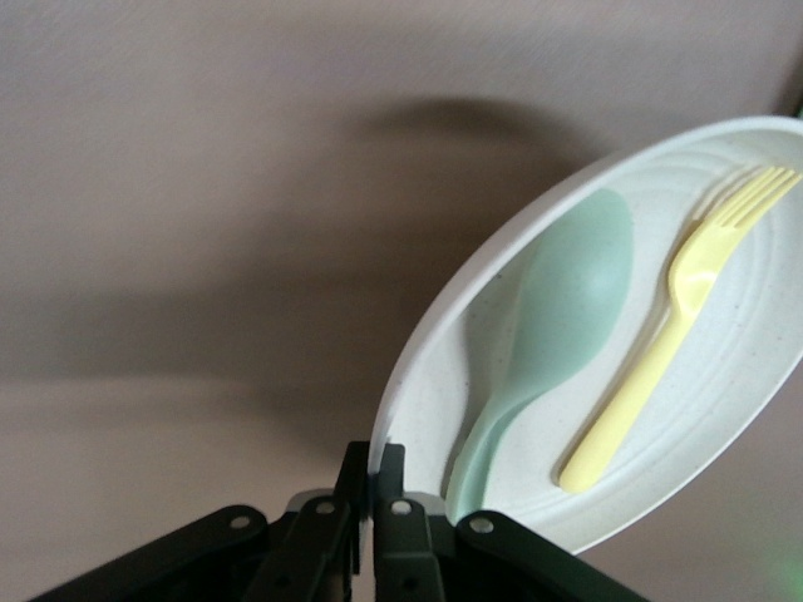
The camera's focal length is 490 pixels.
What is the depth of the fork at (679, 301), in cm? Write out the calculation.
Physical size ≈ 14.2 cm
Edge pixels: (558, 483), (768, 170)
Apparent size = sqrt((768 - 558)^2 + (483 - 170)^2) = 377 px
Distance from the camera = focal length * physical size / apparent size = 490 * 14.2 / 377 = 18.5 cm
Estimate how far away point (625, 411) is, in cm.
19.6
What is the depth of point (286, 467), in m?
0.253
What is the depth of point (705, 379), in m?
0.207
